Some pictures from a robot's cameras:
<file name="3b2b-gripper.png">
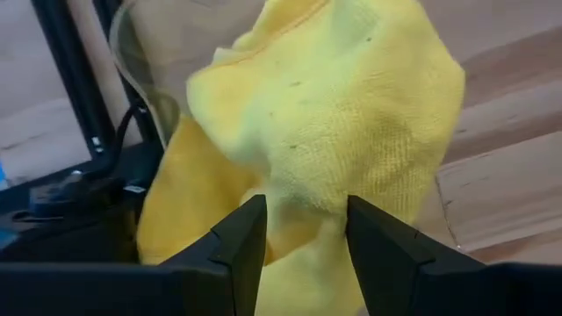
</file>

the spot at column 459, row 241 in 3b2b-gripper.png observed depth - 27.3 cm
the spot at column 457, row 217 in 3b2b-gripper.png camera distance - 27.0 cm
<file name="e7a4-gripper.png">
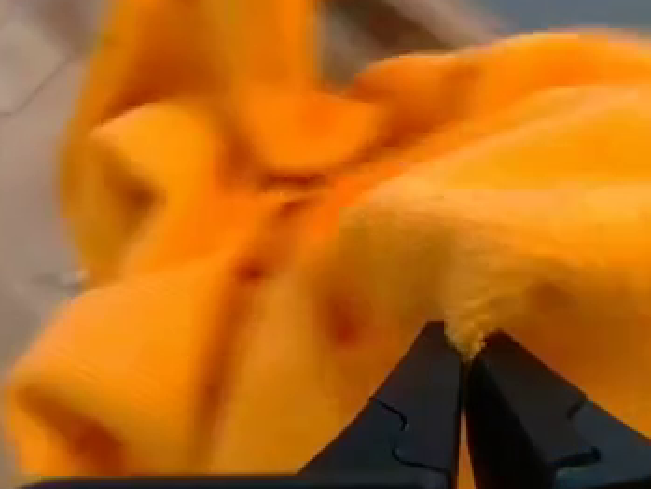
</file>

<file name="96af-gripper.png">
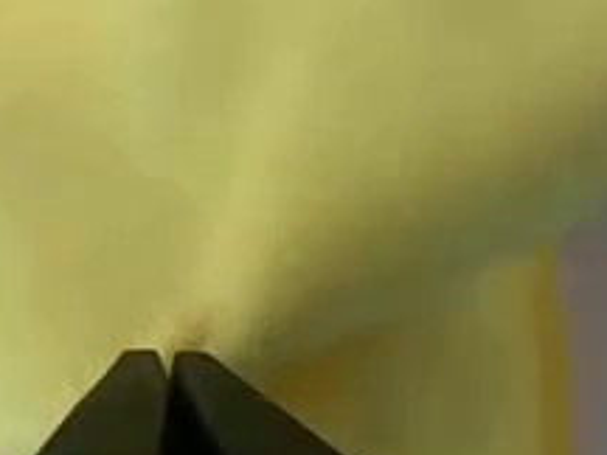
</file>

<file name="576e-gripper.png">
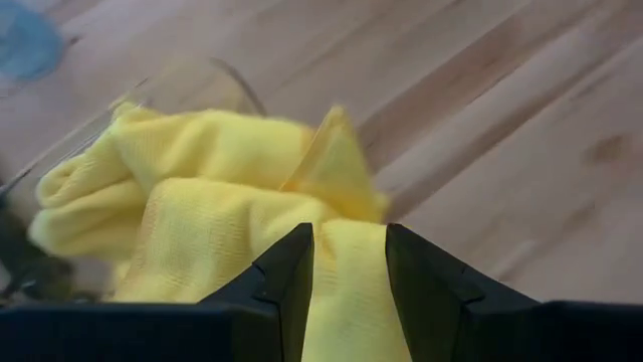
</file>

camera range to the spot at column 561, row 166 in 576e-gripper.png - 30.0 cm
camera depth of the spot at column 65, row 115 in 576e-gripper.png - 27.3 cm
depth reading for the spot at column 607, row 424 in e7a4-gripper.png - 6.5 cm
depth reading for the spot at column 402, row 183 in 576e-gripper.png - 28.8 cm
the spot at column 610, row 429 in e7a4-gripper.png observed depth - 6.3 cm
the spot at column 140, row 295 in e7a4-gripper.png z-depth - 15.8 cm
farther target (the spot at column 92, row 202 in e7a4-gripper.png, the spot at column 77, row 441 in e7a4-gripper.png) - the spot at column 92, row 202 in e7a4-gripper.png
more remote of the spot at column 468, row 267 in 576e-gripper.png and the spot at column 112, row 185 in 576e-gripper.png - the spot at column 112, row 185 in 576e-gripper.png
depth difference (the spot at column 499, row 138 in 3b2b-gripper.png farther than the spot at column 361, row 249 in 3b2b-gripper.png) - 16.9 cm
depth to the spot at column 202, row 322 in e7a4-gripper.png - 15.4 cm
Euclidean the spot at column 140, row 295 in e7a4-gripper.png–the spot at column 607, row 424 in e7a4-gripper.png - 12.1 cm
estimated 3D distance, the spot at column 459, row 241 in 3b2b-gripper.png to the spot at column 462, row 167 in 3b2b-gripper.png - 7.3 cm
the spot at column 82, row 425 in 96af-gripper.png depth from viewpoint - 8.0 cm
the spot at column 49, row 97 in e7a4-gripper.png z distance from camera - 29.4 cm
